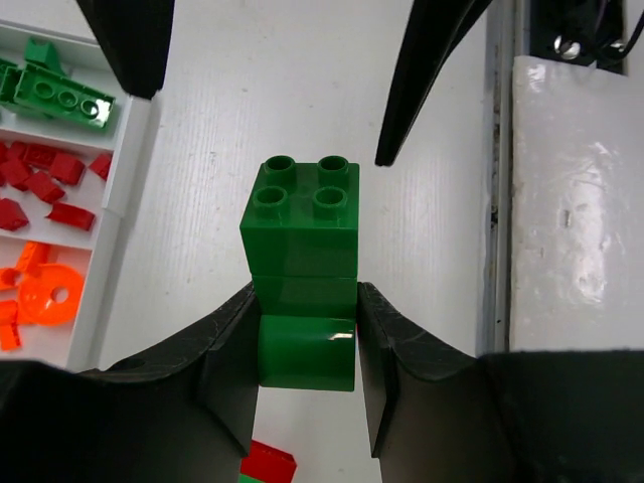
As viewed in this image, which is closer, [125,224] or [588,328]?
[125,224]

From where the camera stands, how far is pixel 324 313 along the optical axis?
0.128 m

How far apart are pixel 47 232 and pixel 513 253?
41.4 cm

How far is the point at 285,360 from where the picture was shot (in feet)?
0.415

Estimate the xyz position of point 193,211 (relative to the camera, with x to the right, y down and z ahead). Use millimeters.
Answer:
(-115, -31, 344)

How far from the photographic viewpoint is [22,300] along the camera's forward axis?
0.295 metres

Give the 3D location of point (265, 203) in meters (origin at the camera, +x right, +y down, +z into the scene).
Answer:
(-0.016, -0.012, 0.105)

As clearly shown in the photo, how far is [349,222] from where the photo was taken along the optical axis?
4.11 inches

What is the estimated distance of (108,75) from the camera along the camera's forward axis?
13.45 inches

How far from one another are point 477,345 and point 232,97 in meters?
0.323

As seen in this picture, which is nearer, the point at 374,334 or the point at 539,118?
the point at 374,334

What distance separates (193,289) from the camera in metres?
0.334

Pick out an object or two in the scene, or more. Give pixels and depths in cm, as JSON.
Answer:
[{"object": "white tray", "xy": [128, 152], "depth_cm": 31.7}]

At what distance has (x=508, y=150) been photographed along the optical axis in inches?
15.81

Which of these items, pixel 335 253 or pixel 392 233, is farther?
pixel 392 233

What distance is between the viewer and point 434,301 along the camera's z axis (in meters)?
0.362

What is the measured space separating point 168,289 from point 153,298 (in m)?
0.014

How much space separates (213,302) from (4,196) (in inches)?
7.44
